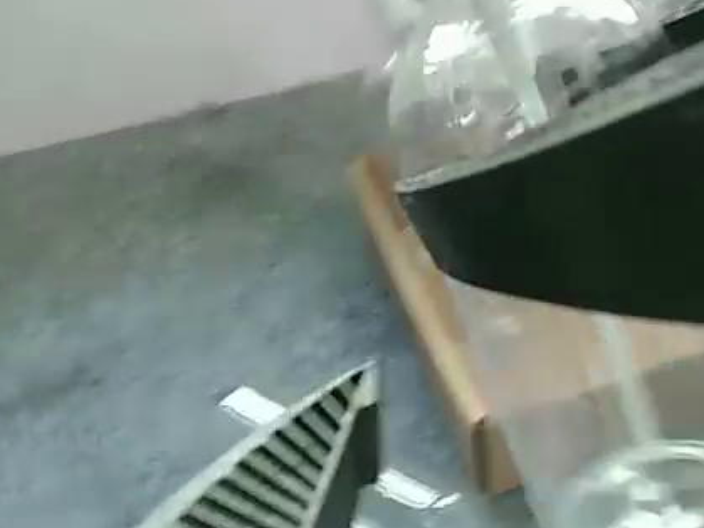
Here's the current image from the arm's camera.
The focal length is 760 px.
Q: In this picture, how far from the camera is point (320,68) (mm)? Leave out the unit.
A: 459
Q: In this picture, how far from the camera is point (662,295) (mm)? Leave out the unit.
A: 69
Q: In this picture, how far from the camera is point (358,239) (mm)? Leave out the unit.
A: 341
